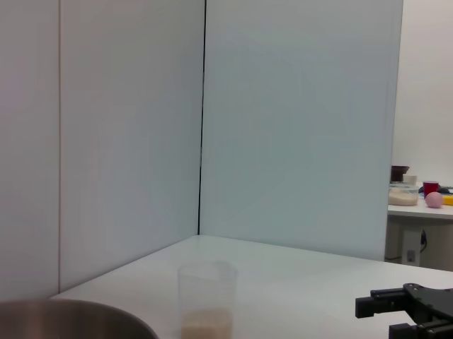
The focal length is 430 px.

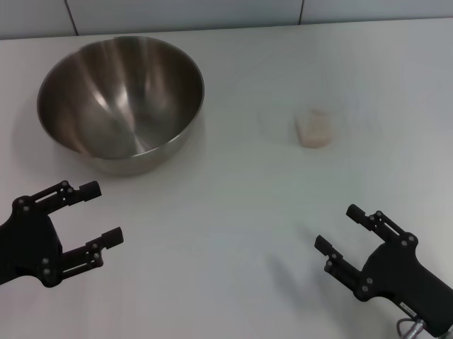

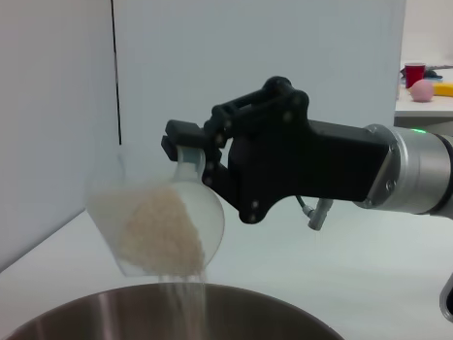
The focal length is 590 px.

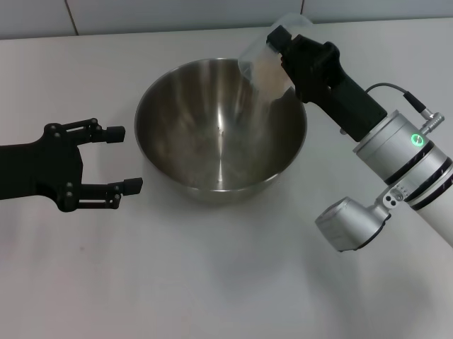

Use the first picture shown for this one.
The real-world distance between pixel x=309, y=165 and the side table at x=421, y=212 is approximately 0.95 m.
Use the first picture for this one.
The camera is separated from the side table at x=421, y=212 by 1.62 m.
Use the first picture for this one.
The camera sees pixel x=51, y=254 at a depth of 0.61 m.
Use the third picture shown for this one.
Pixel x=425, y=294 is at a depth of 0.58 m.
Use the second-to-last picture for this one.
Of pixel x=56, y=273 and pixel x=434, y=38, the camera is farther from pixel x=434, y=38.
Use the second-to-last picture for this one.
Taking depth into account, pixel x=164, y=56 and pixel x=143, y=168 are 0.17 m apart.
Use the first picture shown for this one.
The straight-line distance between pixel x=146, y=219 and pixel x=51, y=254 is 0.22 m.
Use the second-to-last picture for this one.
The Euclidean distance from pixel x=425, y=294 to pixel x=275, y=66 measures 0.38 m.
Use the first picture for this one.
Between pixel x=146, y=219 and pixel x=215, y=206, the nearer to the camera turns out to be pixel x=146, y=219.
